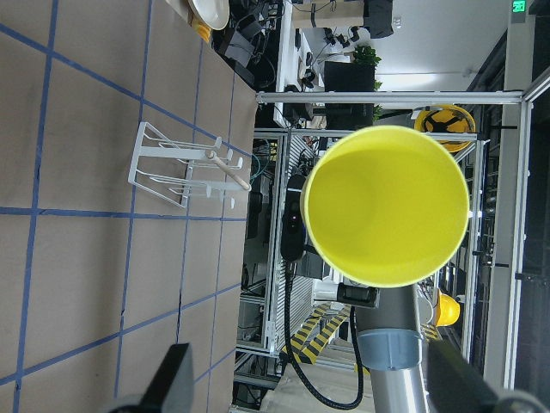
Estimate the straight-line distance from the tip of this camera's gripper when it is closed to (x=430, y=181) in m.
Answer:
0.114

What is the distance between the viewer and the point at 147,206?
0.861m

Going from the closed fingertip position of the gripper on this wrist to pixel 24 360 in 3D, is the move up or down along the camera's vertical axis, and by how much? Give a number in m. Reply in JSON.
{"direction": "down", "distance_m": 0.168}

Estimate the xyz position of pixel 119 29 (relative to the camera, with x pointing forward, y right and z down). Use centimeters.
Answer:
(73.2, -29.0, -32.8)

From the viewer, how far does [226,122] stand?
4.080ft

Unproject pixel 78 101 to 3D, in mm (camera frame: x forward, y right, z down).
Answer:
(651, -325, -175)

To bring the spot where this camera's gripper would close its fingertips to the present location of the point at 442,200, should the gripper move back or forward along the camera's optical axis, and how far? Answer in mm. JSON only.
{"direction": "forward", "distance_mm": 52}

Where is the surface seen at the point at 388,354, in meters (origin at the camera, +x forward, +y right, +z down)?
(0.424, 0.117, 0.155)

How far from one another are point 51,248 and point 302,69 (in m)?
2.137

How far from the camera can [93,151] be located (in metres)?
0.692

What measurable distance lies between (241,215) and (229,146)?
10.81 inches

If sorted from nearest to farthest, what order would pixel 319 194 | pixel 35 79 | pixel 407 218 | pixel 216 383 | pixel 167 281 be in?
pixel 407 218 < pixel 319 194 < pixel 35 79 < pixel 167 281 < pixel 216 383

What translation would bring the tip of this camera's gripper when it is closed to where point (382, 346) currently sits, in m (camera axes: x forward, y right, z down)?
(0.265, 0.100, 0.090)

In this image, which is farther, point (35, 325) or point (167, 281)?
point (167, 281)

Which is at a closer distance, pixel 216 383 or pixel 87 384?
pixel 87 384

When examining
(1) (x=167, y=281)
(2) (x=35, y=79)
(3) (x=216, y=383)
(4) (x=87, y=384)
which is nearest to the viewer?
(2) (x=35, y=79)

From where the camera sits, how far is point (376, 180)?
0.237 metres

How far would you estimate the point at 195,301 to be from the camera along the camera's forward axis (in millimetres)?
1128

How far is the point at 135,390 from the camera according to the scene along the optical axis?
2.856 feet

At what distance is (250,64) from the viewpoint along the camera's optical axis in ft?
4.705

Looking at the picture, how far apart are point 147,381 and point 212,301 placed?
0.360 m

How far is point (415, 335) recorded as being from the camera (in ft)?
1.405

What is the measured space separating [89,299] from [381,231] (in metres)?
0.635

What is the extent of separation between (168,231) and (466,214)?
0.834 metres

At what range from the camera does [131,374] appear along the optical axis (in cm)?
85.5

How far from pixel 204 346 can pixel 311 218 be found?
1070 mm
